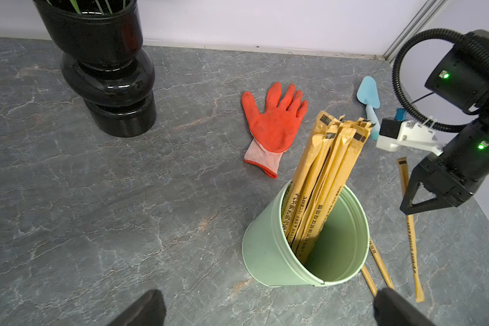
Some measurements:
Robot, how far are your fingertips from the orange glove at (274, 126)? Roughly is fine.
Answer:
0.38 metres, roughly.
